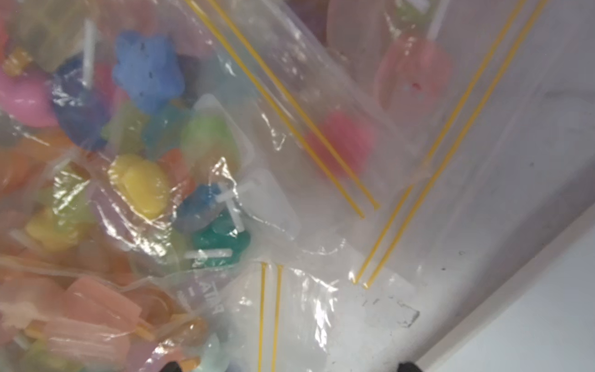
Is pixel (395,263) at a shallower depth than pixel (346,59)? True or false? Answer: false
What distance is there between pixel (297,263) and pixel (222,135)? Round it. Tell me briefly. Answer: Approximately 6 centimetres.
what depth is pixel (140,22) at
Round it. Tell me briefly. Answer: Approximately 10 centimetres.
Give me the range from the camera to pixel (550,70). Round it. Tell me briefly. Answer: Pixel (550,70) sits about 10 centimetres away.
